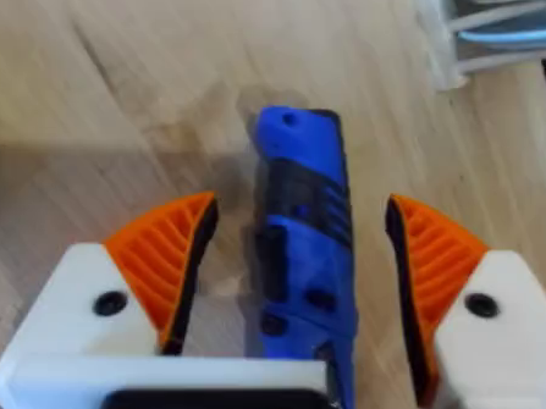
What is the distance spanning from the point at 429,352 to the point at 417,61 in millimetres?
223

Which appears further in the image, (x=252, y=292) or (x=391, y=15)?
(x=391, y=15)

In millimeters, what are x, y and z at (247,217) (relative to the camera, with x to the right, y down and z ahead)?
(-13, 7, 231)

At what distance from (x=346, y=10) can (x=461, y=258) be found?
0.549 feet

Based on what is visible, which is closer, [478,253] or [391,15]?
[478,253]

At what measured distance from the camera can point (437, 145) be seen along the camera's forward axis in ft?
1.014

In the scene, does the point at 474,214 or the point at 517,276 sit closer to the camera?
the point at 517,276

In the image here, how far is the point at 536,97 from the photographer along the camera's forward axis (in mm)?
374

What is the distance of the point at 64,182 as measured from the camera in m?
0.183

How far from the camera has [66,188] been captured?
0.184 meters

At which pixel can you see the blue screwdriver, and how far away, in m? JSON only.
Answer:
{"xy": [301, 226], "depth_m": 0.202}

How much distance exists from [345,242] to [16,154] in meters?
0.141

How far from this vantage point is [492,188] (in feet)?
1.146

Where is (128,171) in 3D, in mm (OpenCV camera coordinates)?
(-63, -14, 197)

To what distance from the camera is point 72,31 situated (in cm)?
17.9

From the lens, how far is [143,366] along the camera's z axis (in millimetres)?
131

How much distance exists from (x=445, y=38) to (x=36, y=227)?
257mm

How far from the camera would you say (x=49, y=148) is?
0.588ft
